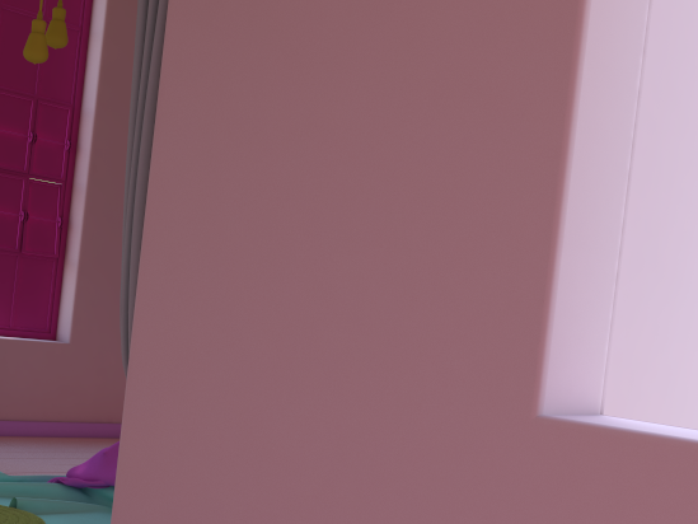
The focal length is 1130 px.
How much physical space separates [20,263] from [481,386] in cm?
642

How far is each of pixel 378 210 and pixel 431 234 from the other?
0.58 feet

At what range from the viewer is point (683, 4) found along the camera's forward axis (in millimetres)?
2760

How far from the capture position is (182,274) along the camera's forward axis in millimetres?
3129

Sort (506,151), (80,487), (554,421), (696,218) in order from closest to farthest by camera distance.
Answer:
(554,421) < (506,151) < (696,218) < (80,487)

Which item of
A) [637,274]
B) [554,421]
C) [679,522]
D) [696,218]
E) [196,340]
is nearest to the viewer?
[679,522]

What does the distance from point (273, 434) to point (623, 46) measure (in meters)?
1.21

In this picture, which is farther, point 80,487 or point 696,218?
point 80,487

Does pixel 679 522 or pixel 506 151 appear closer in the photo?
pixel 679 522

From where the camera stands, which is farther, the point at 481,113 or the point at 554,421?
the point at 481,113

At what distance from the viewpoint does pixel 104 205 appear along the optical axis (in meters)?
8.47

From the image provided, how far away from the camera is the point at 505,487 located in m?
2.31

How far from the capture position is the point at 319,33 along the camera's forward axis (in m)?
2.86

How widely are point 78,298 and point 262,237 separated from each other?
571 centimetres

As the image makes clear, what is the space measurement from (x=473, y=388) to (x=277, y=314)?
640mm

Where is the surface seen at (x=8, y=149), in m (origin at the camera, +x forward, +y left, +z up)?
(8.11, 2.48, 0.82)

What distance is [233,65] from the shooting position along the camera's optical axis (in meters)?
3.08

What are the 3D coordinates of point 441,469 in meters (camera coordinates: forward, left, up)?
(2.43, -0.20, -0.45)

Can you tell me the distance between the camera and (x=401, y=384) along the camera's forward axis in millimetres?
2537

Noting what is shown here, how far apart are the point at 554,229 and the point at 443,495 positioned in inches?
24.0

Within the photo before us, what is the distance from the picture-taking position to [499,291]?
2.39 m

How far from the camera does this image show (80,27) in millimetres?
8514

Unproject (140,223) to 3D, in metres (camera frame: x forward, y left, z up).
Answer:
(3.35, 0.62, 0.12)
